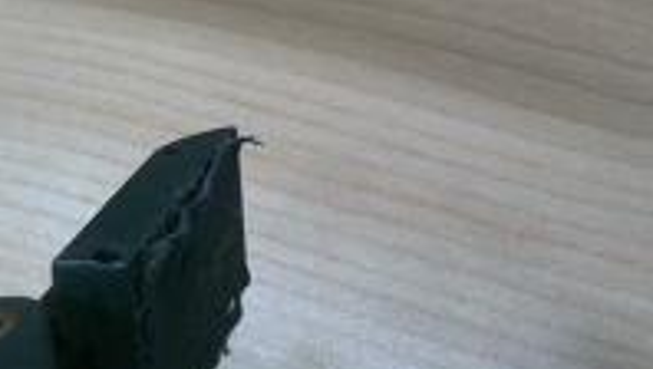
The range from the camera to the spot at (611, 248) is 0.128 meters.
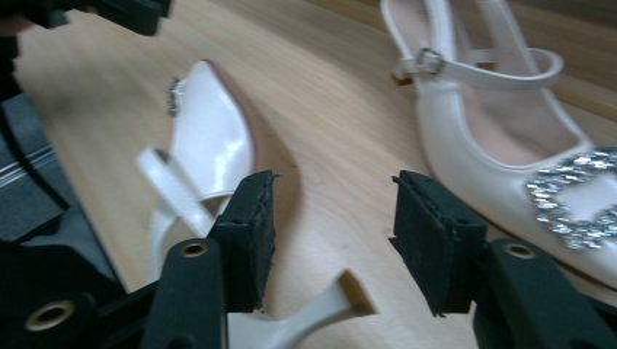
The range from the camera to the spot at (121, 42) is 0.359 meters.
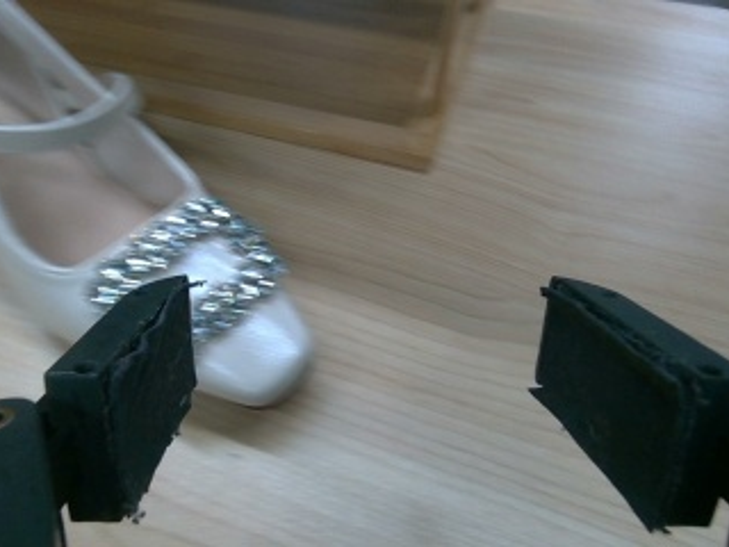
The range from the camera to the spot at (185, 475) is 0.151 meters.
